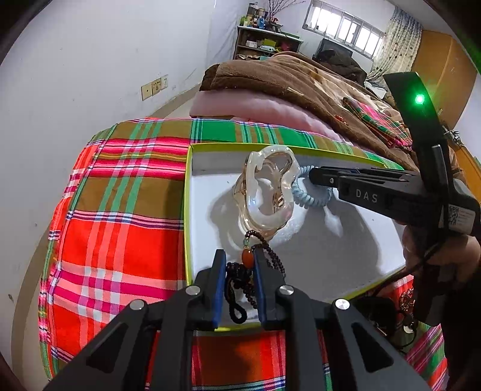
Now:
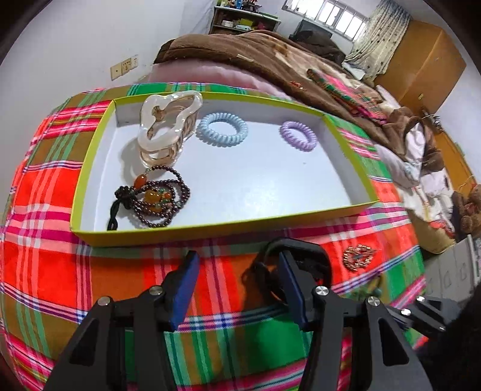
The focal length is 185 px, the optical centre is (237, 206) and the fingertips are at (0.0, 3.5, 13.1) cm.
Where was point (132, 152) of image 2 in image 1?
[224, 215]
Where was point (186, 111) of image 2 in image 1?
[288, 176]
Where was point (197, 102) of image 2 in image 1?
[296, 165]
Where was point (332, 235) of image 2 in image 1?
[393, 284]
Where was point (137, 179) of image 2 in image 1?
[244, 254]
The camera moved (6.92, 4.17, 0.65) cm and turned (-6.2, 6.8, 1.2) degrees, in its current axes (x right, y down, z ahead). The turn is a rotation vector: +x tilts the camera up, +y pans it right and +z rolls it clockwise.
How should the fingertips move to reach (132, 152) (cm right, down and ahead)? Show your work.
Match in image 1: (224, 215)
Lens distortion: too large to triangulate
Depth by eye ≈ 15.1 cm
Right of the camera ≈ -10.1 cm
Down from the camera ≈ -5.2 cm
Offset = (right, down, depth) - fingertips = (-10.1, -5.2, 15.1) - (0.0, 3.5, 13.1) = (-10.1, -8.7, 2.0) cm
Would the fingertips close on that exact spot? no
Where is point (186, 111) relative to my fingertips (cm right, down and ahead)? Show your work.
Match in image 1: (288, 176)
Lens distortion: too large to triangulate
Depth by eye ≈ 14.4 cm
Right of the camera ≈ -4.5 cm
Down from the camera ≈ -8.4 cm
Offset = (right, down, depth) - fingertips = (-4.5, -8.4, 14.4) - (0.0, 3.5, 13.1) = (-4.5, -11.9, 1.3) cm
Would the fingertips close on that exact spot? no
